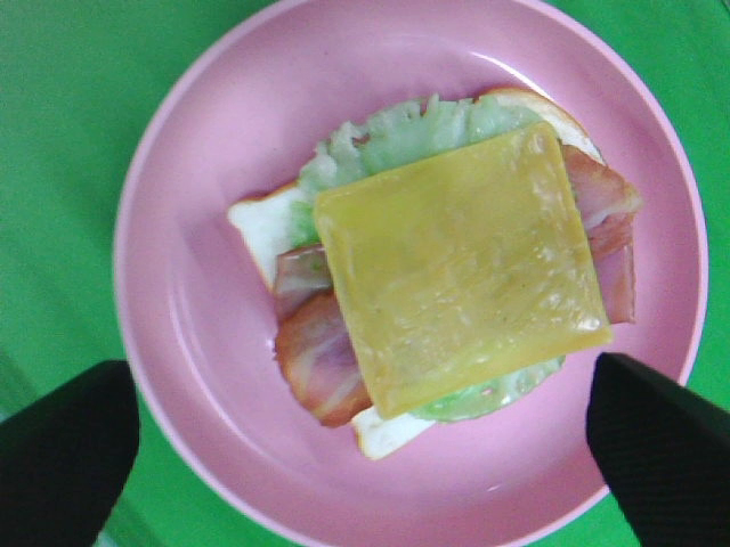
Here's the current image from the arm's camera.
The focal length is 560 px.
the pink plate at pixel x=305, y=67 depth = 207 mm
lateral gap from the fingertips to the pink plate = Left 19 mm
